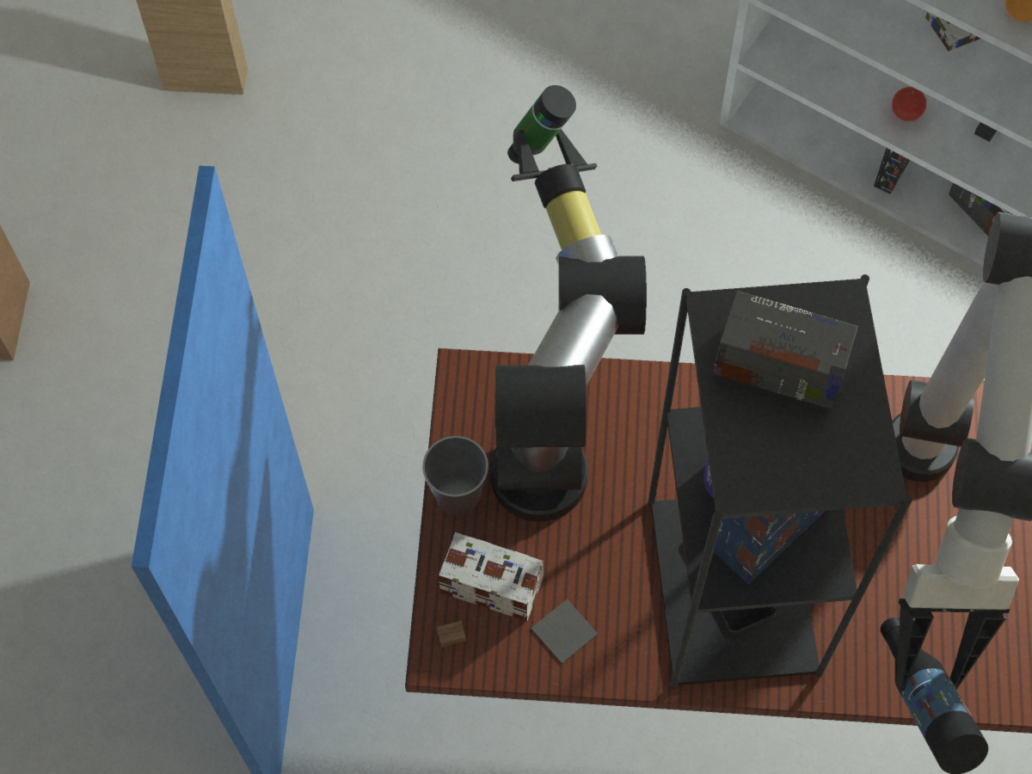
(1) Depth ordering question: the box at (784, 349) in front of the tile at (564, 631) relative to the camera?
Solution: Yes
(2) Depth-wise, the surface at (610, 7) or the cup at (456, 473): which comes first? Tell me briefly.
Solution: Should be the cup at (456, 473).
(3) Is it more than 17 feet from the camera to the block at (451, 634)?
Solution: No
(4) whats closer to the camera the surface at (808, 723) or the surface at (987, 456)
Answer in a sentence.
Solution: It's the surface at (987, 456).
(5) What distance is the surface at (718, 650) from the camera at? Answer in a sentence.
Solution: It's about 8.1 feet away.
